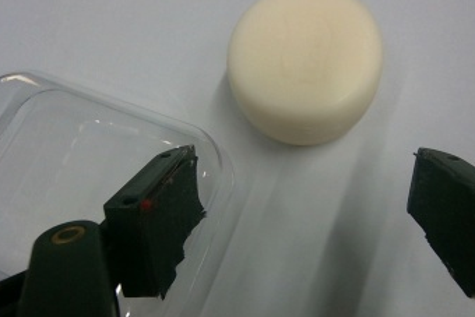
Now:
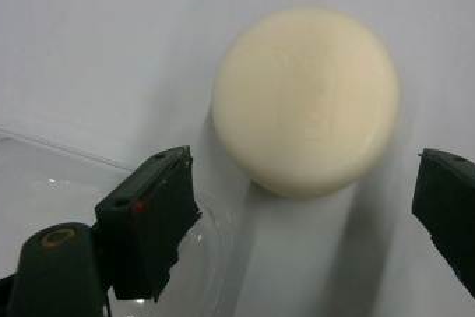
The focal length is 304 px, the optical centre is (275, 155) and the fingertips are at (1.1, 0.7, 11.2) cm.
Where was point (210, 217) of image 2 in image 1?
[218, 159]
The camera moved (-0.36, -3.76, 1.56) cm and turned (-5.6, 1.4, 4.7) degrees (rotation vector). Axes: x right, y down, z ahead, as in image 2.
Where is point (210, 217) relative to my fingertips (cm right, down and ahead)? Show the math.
Match in image 1: (218, 159)
Lens distortion: small
Without the rotation = (218, 159) rotated by (5.6, -1.4, -4.7) degrees = (209, 134)
Parallax in y = 134 - 217 = -83 px
Pixels from centre = 134 - 155 = -21 px
Depth = (focal length · move down - pixels from centre · move ahead) / parallax = (304 · (-3.76) - (-21) · 1.56) / (-83) = (-1143.04 - (-32.76)) / (-83) = -1110.28 / (-83) = 13.4 cm
Right of the camera = (x - centre x) · depth / focal length = (210 - 275) · 13.4 / 304 = -2.9 cm
Down from the camera = (y - centre y) · depth / focal length = (217 - 155) · 13.4 / 304 = 2.7 cm
From the fingertips = (right, down, depth) - fingertips = (-2.9, 2.7, 13.4) - (1.1, 0.7, 11.2) = (-4.0, 2.0, 2.2) cm
Between the fingers? no
